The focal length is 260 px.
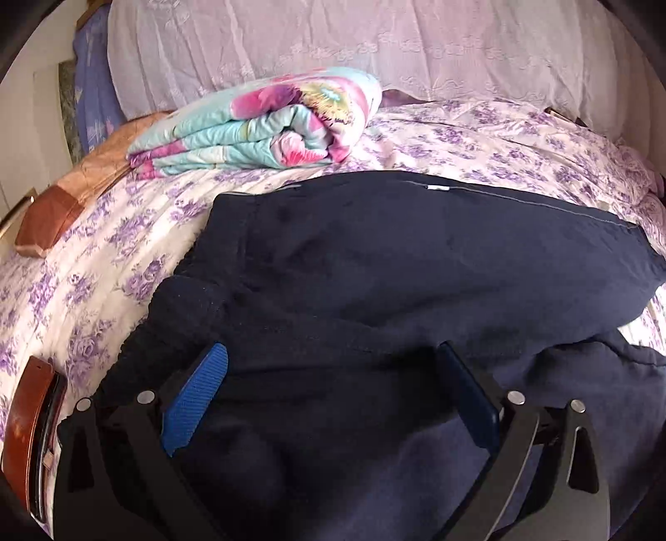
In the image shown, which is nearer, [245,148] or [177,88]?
[245,148]

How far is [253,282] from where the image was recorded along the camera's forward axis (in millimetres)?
142

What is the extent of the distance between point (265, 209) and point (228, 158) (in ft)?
0.63

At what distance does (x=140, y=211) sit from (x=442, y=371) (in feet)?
1.19

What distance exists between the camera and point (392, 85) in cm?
52.9

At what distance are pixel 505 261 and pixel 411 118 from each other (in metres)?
0.47

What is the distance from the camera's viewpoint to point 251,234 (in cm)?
17.2

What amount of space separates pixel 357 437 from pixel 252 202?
0.611ft

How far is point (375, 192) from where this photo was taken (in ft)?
0.69

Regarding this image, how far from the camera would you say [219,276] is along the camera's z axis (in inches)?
5.66

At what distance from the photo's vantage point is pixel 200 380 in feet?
0.28

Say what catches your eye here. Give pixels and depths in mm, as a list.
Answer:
- folded quilt (266, 125): 282 mm

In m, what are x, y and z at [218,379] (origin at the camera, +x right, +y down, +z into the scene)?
(-0.050, 0.048, 0.100)

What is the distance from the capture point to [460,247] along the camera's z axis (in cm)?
17.9

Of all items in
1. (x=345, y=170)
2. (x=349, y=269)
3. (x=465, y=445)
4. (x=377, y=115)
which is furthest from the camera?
(x=377, y=115)

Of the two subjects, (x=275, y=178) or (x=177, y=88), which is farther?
(x=177, y=88)

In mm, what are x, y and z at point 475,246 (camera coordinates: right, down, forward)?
(116, -21, 181)

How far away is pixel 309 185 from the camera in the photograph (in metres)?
0.22
